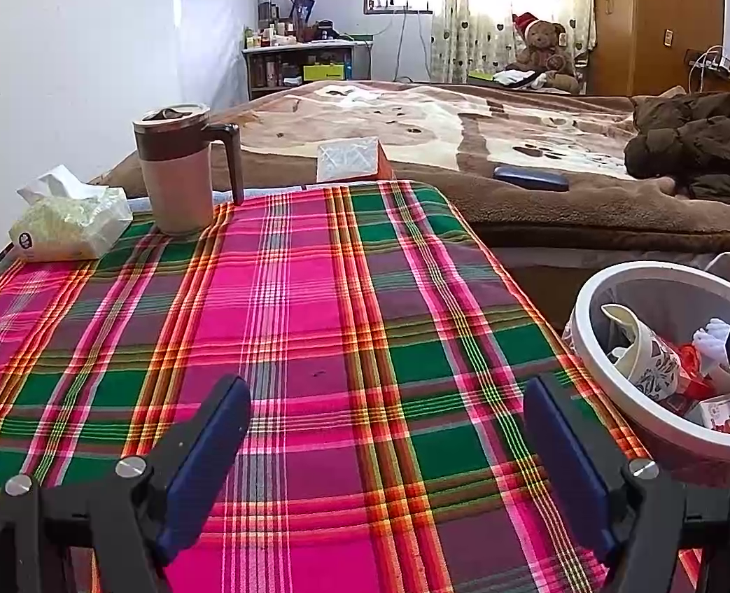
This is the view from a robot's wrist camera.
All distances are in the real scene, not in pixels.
The vector from the point at column 288, row 281 to the point at column 494, row 72 has a length of 2.57 m.
The depth at the point at column 494, row 72 is 2.35 m.
In camera coordinates, the point at column 612, row 117 has a depth of 1.33 m.
